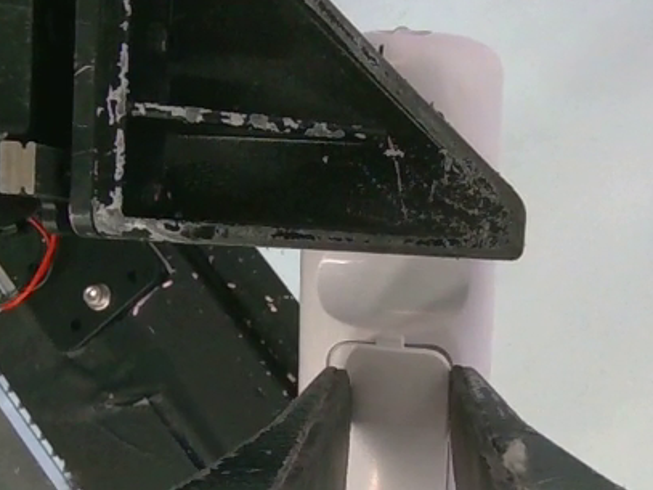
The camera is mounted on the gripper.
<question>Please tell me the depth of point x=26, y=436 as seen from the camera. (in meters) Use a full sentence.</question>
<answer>The z-distance from the camera to point x=26, y=436 is 0.378 meters.</answer>
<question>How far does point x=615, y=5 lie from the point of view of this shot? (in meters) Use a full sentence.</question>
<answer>The estimated depth of point x=615, y=5 from the camera is 0.356 meters.</answer>
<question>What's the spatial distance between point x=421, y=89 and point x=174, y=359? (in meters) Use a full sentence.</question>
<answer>The vector from point x=421, y=89 to point x=174, y=359 has a length of 0.257 meters.</answer>
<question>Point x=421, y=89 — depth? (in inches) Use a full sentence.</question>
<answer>Seen from the camera, point x=421, y=89 lies at a depth of 6.0 inches.</answer>
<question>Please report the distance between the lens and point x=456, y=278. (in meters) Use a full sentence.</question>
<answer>Looking through the camera, point x=456, y=278 is about 0.147 meters away.</answer>
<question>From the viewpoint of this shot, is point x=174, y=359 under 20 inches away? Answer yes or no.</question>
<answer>Yes.</answer>
